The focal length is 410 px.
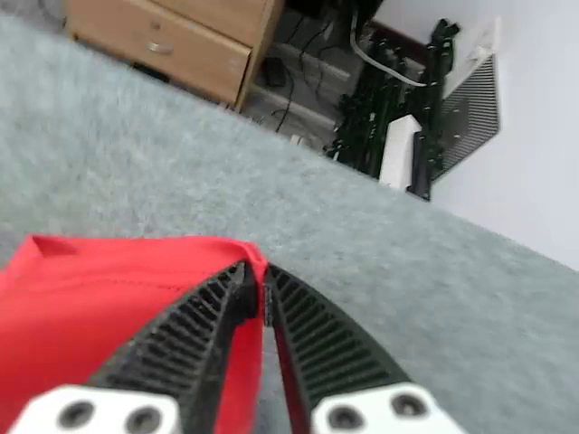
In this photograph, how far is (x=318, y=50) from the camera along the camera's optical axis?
1269 millimetres

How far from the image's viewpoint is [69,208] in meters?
0.255

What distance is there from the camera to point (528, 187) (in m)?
0.676

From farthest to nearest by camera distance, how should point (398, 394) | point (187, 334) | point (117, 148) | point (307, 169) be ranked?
point (307, 169), point (117, 148), point (187, 334), point (398, 394)

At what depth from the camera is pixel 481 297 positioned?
30.8 cm

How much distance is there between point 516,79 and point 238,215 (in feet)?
2.594

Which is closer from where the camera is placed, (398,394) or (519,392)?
(398,394)

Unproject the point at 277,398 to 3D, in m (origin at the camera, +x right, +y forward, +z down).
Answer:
(-0.005, 0.240, 0.109)

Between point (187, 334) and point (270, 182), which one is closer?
point (187, 334)

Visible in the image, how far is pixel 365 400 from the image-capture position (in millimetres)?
78

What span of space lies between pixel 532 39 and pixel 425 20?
41.5 centimetres

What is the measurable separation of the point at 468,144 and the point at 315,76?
530 millimetres

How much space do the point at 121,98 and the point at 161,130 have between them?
38 millimetres

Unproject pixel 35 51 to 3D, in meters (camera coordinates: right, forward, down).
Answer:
(-0.181, 0.298, -0.117)

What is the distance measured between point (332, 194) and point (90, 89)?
190 millimetres

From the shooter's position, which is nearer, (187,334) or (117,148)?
(187,334)

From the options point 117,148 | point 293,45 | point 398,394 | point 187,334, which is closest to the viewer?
point 398,394

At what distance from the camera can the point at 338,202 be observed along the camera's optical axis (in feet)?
1.013

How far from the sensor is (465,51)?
3.527 ft

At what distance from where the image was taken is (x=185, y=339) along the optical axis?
99mm

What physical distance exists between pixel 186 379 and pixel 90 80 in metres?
0.273

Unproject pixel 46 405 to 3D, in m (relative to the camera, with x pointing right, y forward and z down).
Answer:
(-0.043, 0.074, 0.035)

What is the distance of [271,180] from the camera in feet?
0.988
